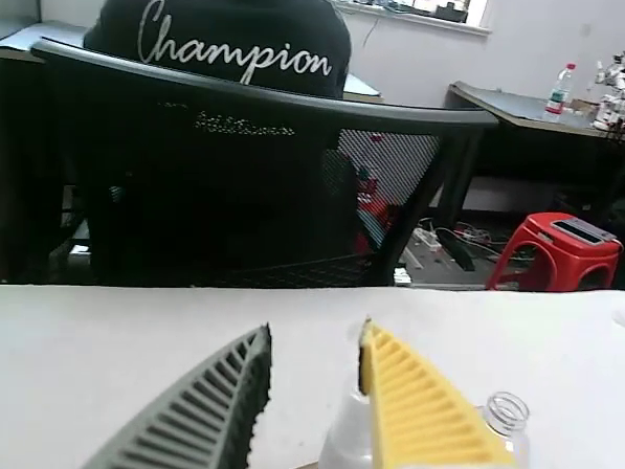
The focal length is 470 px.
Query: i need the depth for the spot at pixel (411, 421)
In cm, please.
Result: Maybe 8.7 centimetres.
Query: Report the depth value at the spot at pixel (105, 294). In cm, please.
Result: Roughly 45.3 centimetres.
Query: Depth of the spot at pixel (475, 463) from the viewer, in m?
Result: 0.077 metres from the camera.
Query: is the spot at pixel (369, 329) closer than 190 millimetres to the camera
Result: Yep.
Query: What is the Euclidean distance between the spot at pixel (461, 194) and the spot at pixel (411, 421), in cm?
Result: Just about 243.4 centimetres.
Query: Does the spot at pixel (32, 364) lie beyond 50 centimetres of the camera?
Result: Nope.
